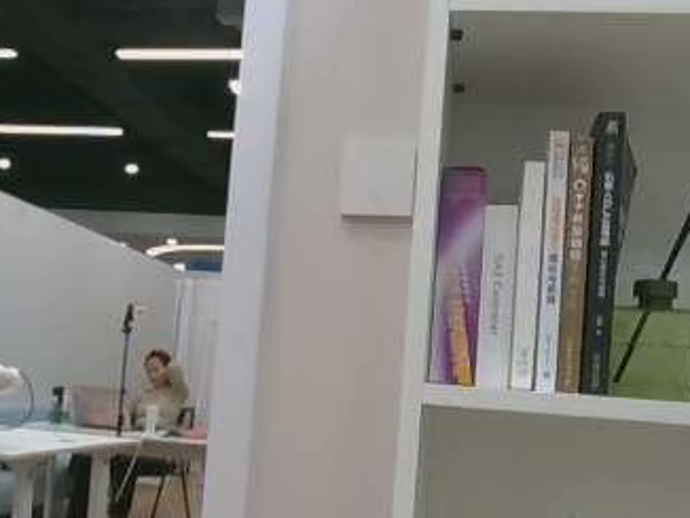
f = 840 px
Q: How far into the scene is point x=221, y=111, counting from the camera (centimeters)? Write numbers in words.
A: six hundred sixty-seven centimetres
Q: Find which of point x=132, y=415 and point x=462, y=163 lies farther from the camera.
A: point x=132, y=415
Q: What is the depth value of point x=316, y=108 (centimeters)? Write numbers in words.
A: one hundred three centimetres
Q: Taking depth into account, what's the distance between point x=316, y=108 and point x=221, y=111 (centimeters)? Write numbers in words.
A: five hundred eighty-one centimetres
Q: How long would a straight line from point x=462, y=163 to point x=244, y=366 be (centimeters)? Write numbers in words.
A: thirty-five centimetres
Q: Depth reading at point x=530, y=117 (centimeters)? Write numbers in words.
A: ninety-seven centimetres
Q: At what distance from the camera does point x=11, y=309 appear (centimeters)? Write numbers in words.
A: five hundred forty centimetres
